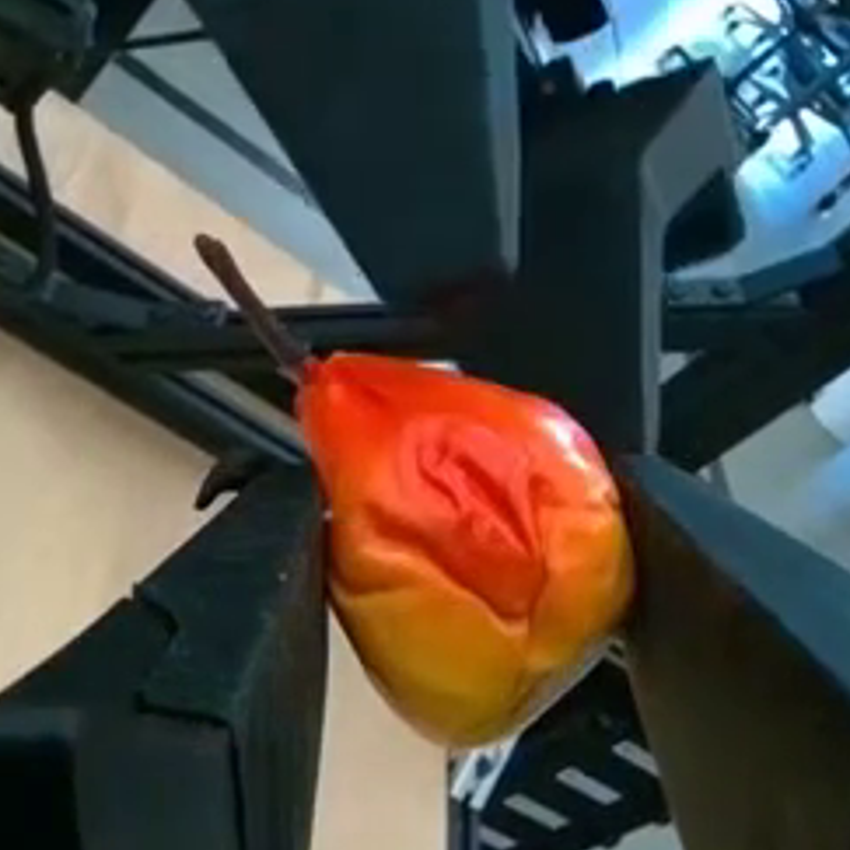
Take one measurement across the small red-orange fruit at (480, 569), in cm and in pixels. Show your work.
Actual span ≈ 3.1 cm
Edges: (443, 366), (510, 734)
Apparent span = √((510 − 443)² + (734 − 366)²) = 374 px
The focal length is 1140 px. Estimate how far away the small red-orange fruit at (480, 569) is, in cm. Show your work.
Depth = focal length × actual span / apparent span = 1140 × 3.1 / 374 = 9.4 cm
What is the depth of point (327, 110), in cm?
10.7
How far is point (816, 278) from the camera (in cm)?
46.9
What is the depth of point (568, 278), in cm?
15.6
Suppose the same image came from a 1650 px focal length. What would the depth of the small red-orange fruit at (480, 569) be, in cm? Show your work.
Depth = focal length × actual span / apparent span = 1650 × 3.1 / 374 = 13.7 cm
